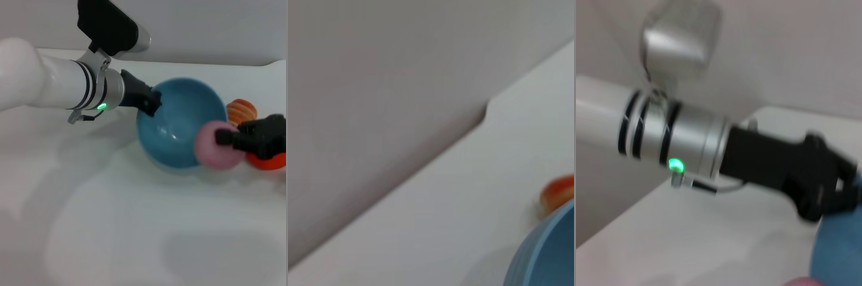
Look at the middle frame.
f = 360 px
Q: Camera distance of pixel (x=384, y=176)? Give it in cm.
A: Roughly 39.6 centimetres.
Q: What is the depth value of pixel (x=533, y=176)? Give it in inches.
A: About 14.3 inches.
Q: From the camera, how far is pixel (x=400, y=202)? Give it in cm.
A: The camera is 34.6 centimetres from pixel (x=400, y=202).
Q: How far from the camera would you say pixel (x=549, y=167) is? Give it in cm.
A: 37.0 centimetres from the camera.
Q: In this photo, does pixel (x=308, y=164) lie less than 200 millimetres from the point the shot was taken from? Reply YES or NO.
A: NO.
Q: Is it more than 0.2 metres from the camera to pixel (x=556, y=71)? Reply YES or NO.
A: YES.
